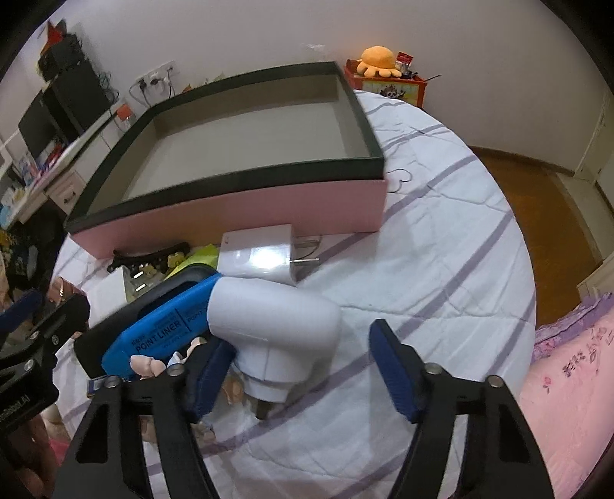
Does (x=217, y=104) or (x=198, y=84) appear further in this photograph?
(x=198, y=84)

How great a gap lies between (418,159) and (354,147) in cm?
6.3

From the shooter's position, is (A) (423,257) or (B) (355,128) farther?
(B) (355,128)

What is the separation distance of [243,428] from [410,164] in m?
0.235

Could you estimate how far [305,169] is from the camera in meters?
0.115

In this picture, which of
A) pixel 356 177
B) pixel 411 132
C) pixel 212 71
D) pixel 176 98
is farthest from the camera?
pixel 212 71

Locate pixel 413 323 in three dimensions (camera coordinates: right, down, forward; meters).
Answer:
(0.063, 0.034, 0.122)

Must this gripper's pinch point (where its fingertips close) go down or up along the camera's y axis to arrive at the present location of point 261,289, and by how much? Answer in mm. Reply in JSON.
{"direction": "up", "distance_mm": 26}

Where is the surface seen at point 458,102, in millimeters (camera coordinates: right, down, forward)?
(892, -926, 900)

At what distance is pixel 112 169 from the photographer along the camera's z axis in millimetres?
200

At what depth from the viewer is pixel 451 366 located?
10.5cm

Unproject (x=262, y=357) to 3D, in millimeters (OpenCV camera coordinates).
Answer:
(-17, 39, 92)

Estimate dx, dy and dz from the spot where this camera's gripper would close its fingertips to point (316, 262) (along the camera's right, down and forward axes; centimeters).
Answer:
(0.7, -3.7, 2.0)

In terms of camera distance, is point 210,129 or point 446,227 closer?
point 446,227

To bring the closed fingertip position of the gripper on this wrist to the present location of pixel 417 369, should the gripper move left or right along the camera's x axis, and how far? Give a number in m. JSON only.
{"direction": "right", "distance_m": 0.041}

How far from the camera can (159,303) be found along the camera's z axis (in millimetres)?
119

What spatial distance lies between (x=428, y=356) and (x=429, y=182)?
13.9 centimetres

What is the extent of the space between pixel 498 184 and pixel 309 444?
1700mm

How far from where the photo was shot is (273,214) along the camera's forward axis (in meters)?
0.142

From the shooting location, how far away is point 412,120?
22.1 cm

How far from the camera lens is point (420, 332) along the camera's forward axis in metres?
0.118

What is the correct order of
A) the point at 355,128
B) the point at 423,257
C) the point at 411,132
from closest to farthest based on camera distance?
the point at 423,257 < the point at 355,128 < the point at 411,132

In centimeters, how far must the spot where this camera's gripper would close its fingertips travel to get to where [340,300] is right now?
2.6

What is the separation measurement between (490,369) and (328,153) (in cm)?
21.3

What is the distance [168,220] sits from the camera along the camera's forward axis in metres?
0.142

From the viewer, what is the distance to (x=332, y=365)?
118 mm

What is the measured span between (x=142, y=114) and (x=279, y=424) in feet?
1.305
